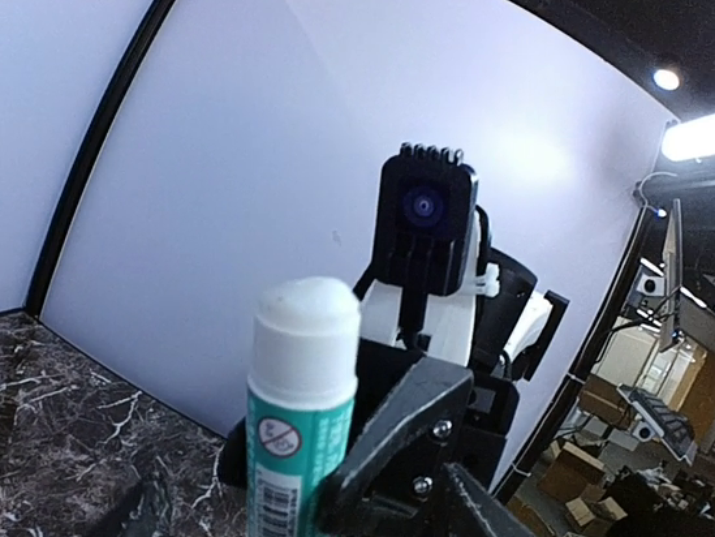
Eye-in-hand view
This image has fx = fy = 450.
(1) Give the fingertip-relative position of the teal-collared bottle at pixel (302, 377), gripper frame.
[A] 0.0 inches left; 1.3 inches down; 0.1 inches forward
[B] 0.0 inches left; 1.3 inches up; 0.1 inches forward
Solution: B
